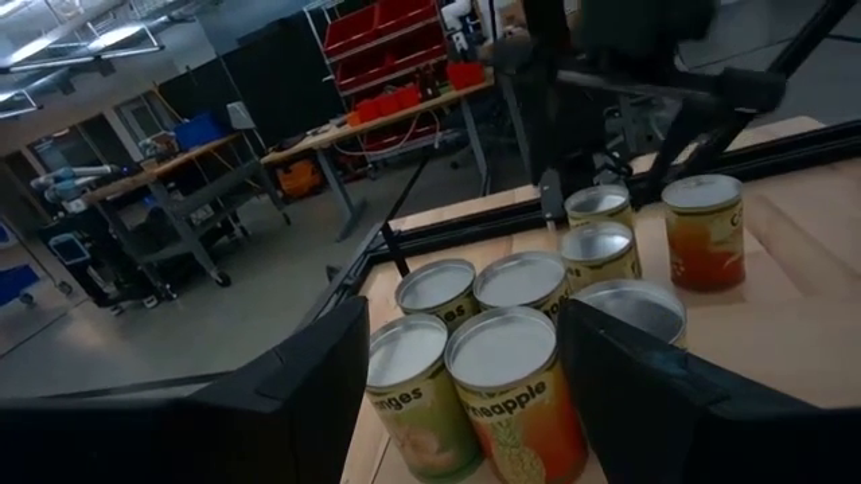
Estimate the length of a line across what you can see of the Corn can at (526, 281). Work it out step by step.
Actual size ≈ 6.6 cm
Edges: (480, 274), (570, 289)
Size in the image = √((570 − 480)² + (289 − 274)²) = 91 px
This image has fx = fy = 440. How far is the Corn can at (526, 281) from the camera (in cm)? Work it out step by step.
Depth = focal length × actual size / size in the image = 440 × 6.6 / 91 = 31.9 cm
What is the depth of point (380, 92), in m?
3.512
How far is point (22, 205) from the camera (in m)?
4.539
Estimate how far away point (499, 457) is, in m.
0.260
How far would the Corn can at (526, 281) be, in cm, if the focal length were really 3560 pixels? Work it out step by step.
Depth = focal length × actual size / size in the image = 3560 × 6.6 / 91 = 258.2 cm
